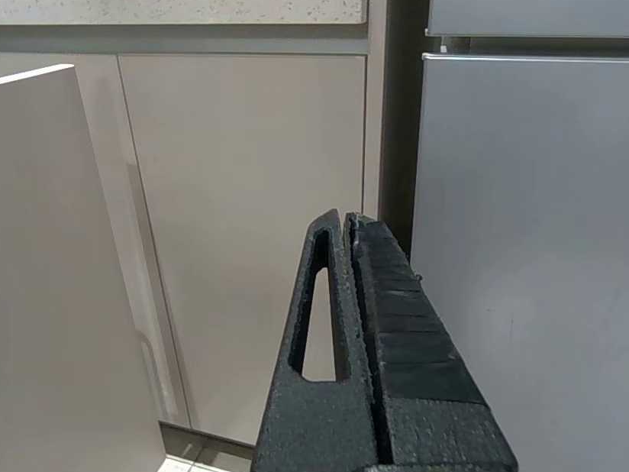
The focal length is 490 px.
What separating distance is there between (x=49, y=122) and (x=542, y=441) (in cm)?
65.2

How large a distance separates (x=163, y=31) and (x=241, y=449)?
29.21 inches

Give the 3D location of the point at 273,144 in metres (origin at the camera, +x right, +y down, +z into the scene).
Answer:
(-0.051, -0.109, 0.598)

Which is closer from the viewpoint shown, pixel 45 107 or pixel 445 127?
pixel 445 127

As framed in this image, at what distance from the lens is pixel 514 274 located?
479mm

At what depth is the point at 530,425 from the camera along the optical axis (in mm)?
547

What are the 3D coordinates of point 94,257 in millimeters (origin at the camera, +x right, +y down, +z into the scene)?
(-285, 28, 630)

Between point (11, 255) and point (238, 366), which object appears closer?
point (11, 255)

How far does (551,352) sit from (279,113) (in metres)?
0.39

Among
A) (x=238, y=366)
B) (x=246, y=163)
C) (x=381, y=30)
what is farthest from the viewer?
(x=238, y=366)

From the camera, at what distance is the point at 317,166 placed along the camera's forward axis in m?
0.60

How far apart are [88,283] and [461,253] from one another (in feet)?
1.50

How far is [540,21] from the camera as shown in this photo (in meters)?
0.37

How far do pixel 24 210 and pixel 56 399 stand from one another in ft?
0.79

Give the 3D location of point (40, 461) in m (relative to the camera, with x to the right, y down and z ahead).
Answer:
(-0.334, 0.274, 0.583)

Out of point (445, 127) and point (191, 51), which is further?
point (191, 51)

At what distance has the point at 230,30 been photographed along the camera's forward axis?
54.6cm

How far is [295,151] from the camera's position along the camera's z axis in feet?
1.95

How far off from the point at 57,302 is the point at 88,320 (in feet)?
0.21

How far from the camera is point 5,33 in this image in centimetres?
64.3

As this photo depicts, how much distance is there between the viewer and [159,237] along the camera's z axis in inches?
28.37

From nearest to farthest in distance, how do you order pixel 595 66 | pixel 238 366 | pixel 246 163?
pixel 595 66, pixel 246 163, pixel 238 366

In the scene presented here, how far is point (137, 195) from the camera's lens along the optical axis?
2.283 feet
